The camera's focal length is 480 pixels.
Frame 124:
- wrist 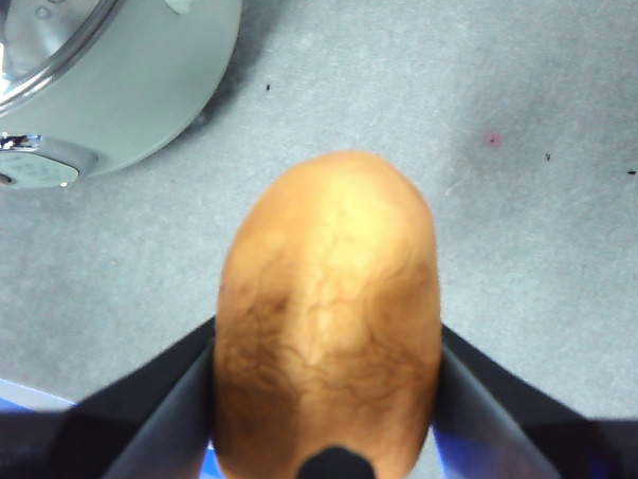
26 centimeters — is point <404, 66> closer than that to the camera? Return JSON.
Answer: {"value": false}
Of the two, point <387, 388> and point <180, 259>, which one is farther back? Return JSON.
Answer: {"value": "point <180, 259>"}
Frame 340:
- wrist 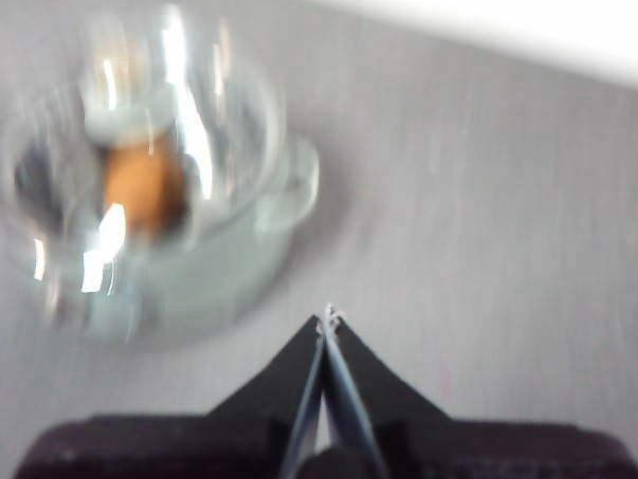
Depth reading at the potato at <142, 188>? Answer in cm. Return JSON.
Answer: {"value_cm": 40}
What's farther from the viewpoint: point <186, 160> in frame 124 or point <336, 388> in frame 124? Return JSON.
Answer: {"value": "point <186, 160> in frame 124"}
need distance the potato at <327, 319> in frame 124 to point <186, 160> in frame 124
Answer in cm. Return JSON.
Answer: {"value_cm": 29}
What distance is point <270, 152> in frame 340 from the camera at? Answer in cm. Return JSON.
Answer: {"value_cm": 38}
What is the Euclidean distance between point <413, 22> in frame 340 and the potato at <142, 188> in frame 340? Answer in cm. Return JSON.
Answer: {"value_cm": 52}
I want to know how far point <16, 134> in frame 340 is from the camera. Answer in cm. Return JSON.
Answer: {"value_cm": 39}
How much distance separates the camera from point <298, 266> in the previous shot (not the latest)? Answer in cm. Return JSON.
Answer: {"value_cm": 9}
